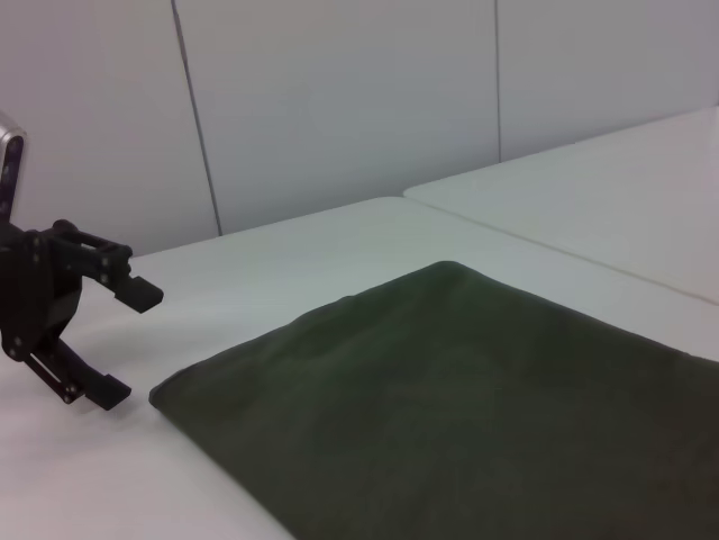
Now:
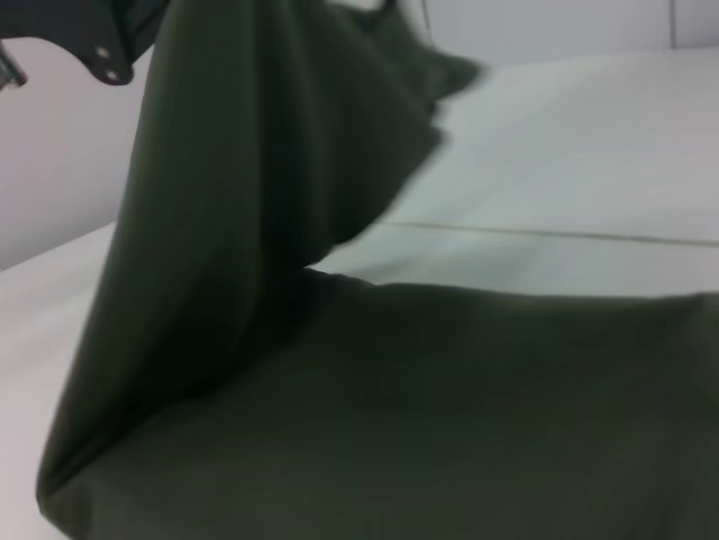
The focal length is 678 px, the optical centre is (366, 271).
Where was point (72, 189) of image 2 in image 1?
[328, 160]
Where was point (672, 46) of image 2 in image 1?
out of view
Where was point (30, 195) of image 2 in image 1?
[291, 159]
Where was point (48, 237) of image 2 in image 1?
[297, 202]
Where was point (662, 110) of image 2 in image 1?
out of view
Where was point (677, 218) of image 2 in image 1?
out of view
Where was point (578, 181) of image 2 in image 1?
out of view
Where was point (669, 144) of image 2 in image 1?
out of view
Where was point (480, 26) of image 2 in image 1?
out of view
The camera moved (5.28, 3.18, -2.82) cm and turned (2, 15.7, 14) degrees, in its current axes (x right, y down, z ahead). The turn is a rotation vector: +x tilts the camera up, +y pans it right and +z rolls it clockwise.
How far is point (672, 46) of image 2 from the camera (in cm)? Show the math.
Match in image 1: out of view, so can't triangulate
Depth by eye ~ 93.3 cm
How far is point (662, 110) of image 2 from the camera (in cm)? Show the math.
Match in image 1: out of view, so can't triangulate
Depth by eye ~ 69.0 cm
